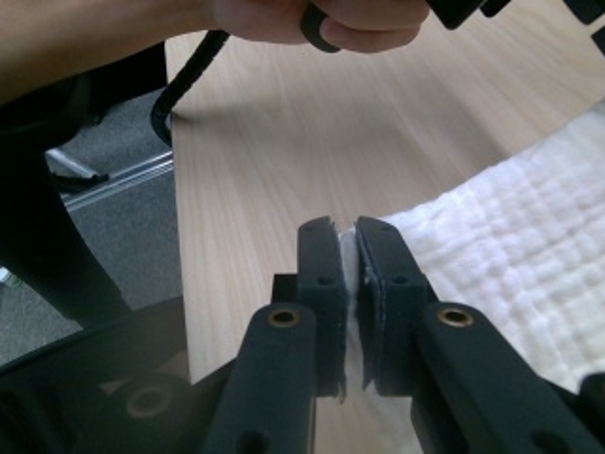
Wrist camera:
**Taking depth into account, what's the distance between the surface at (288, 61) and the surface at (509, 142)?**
0.163m

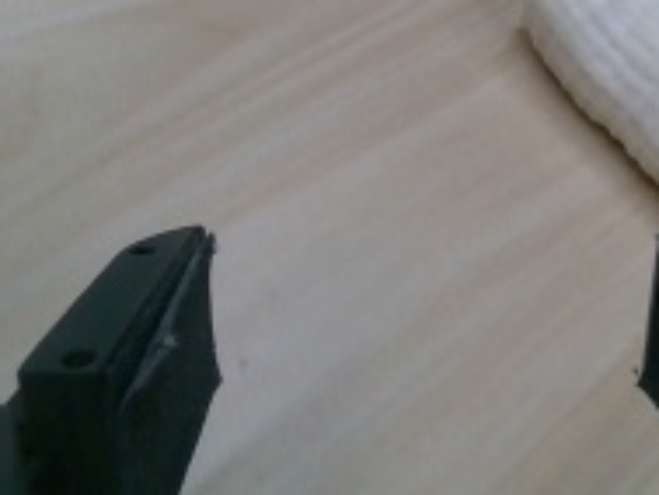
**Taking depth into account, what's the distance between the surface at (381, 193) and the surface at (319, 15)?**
0.063m

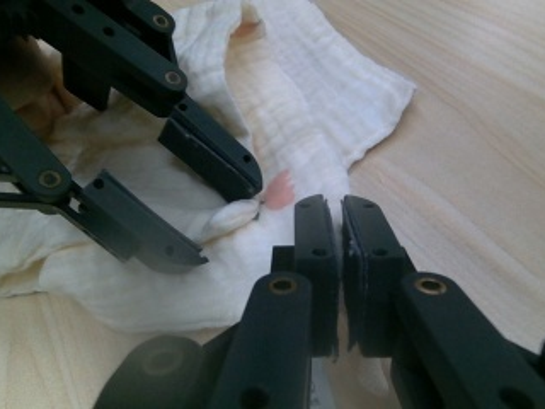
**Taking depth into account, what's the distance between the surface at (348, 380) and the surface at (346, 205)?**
0.045m

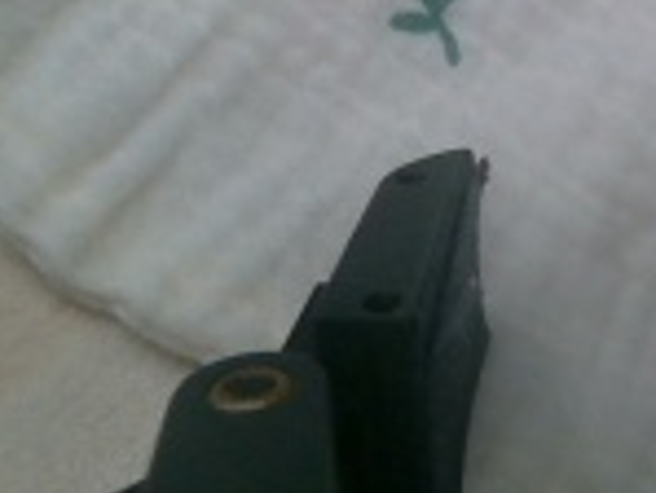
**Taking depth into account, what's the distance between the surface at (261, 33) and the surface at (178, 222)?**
0.028m

